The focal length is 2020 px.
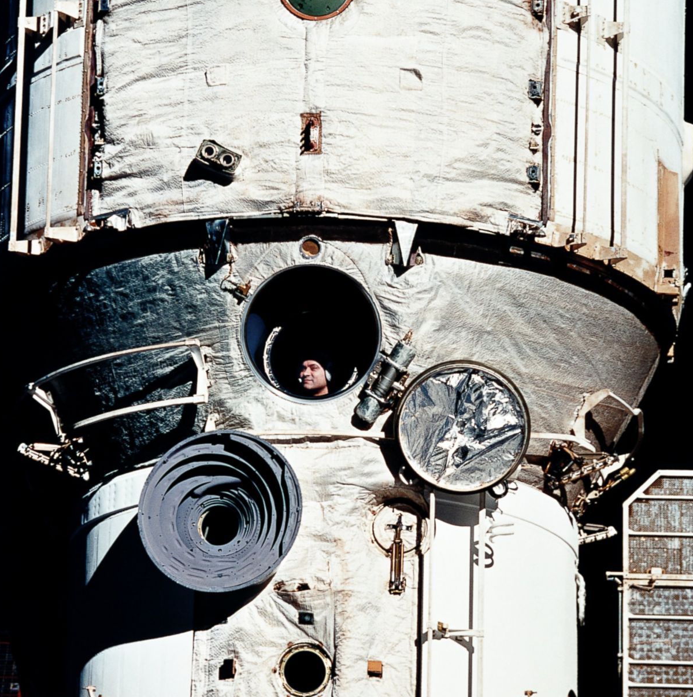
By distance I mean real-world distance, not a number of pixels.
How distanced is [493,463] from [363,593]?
1.98 m

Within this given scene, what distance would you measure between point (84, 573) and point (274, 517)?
2.83 metres

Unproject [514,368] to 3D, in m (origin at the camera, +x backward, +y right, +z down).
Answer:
(-22.85, 1.89, 0.22)

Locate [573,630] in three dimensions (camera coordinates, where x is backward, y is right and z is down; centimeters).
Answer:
(-2381, 267, 332)

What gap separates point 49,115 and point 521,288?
581 centimetres

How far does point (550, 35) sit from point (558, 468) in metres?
4.95

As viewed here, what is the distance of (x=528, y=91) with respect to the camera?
2292 centimetres

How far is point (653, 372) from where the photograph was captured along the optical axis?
24956 millimetres

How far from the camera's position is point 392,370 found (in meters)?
22.2

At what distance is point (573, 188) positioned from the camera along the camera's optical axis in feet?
75.0

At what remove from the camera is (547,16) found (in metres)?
23.2

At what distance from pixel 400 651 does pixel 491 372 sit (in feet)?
10.4

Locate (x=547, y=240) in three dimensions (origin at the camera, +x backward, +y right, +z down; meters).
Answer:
(-22.42, 2.22, -1.19)

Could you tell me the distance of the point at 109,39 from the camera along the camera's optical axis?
23157mm

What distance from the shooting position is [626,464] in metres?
26.7

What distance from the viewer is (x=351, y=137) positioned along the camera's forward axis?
22.2 m

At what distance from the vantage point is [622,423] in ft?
79.6

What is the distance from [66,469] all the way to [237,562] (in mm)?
3193
